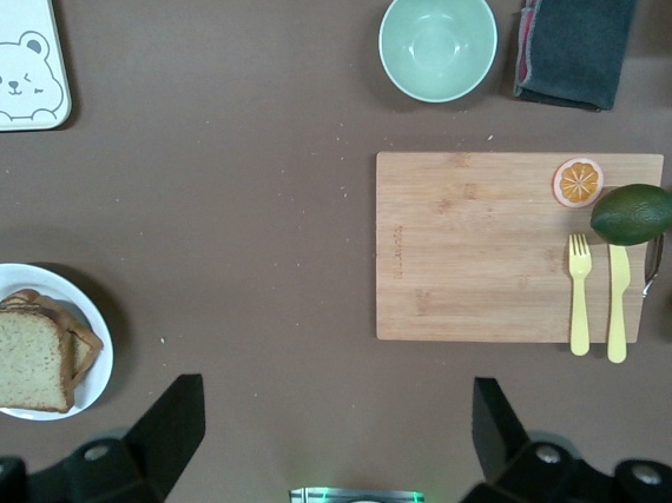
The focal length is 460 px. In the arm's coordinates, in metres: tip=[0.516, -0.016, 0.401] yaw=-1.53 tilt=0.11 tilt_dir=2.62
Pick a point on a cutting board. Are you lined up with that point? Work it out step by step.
Cutting board: at (473, 229)
Spot straight below the gripper: (379, 204)
Offset right in the image ~ 0.113 m
Offset up in the image ~ -0.031 m
Image right, in the arm's axes = (cos(yaw), sin(yaw)) = (cos(-1.53), sin(-1.53)) = (0.041, -0.999)
Image up, in the arm's axes = (-sin(yaw), cos(yaw)) = (0.999, 0.041)
Move = offset right * image right + offset up * image up = 0.113 * (0.041, -0.999) + (-0.031) * (0.999, 0.041) = (-0.026, -0.114) m
Goal = tip + move = (0.516, -0.016) + (-0.026, -0.114) = (0.490, -0.130) m
Distance to move = sqrt((-0.026)**2 + (-0.114)**2) = 0.117 m
Lined up (within 0.02 m)? 0.117 >= 0.02, so no
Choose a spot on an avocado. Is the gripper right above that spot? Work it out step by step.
Avocado: at (633, 213)
Spot straight below the gripper: (379, 204)
Offset right in the image ~ 0.268 m
Offset up in the image ~ -0.001 m
Image right, in the arm's axes = (cos(yaw), sin(yaw)) = (cos(-1.53), sin(-1.53)) = (0.041, -0.999)
Image up, in the arm's axes = (-sin(yaw), cos(yaw)) = (0.999, 0.041)
Move = offset right * image right + offset up * image up = 0.268 * (0.041, -0.999) + (-0.001) * (0.999, 0.041) = (0.010, -0.268) m
Goal = tip + move = (0.516, -0.016) + (0.010, -0.268) = (0.526, -0.284) m
Distance to move = sqrt(0.010**2 + (-0.268)**2) = 0.268 m
Lined up (within 0.02 m)? 0.268 >= 0.02, so no
